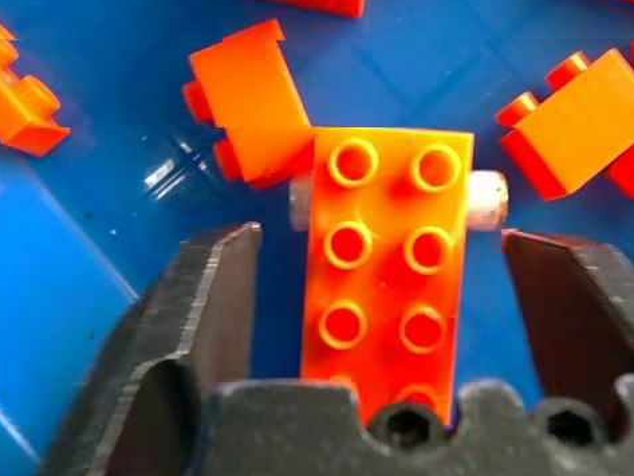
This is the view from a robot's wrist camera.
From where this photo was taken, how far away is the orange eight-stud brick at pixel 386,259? 10.5 centimetres.
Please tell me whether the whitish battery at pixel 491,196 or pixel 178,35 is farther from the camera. Pixel 178,35.
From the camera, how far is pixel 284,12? 13.9 centimetres.
